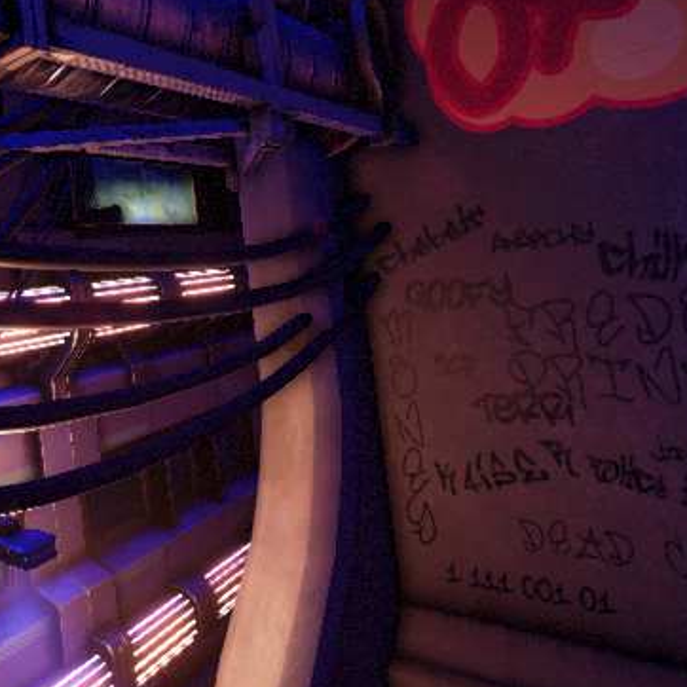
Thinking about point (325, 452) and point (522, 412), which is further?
point (522, 412)

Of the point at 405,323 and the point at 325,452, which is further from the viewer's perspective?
the point at 405,323

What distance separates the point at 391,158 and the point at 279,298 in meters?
3.32

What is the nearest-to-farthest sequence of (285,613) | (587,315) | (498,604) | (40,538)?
(40,538), (285,613), (587,315), (498,604)

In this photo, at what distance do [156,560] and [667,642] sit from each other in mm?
6461

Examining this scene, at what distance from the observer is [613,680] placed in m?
8.05

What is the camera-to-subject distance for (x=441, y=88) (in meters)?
7.74

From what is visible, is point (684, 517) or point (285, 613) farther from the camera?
point (684, 517)

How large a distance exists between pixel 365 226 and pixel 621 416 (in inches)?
150

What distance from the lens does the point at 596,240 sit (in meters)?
7.33

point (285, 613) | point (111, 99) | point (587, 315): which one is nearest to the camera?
point (111, 99)

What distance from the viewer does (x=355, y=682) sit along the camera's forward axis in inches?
319

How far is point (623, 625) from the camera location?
808 centimetres

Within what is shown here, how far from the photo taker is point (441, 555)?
8.99 meters

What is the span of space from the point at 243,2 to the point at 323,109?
4.11 feet

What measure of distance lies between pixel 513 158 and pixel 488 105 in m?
0.74

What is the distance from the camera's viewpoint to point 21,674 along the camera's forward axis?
24.3ft

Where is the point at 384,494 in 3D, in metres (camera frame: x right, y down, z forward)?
(0.48, 2.00, 9.04)

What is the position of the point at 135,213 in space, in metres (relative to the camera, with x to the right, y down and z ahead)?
(-3.59, -2.25, 9.83)

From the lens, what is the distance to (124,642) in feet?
26.5

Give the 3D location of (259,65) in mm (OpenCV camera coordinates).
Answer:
(-727, -2396, 4866)

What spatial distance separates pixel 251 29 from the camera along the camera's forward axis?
16.2 ft

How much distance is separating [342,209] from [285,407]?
264 centimetres
